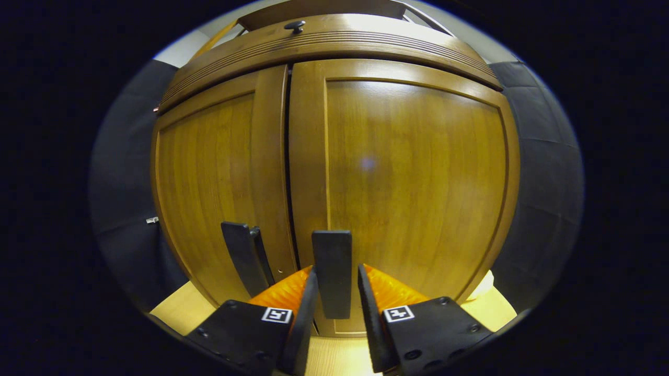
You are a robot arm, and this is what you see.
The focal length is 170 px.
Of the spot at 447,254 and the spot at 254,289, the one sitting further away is the spot at 447,254.
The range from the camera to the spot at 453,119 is one hundred twelve millimetres.
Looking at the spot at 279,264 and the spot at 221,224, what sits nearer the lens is the spot at 221,224.
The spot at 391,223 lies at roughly one hundred forty-one millimetres from the camera.
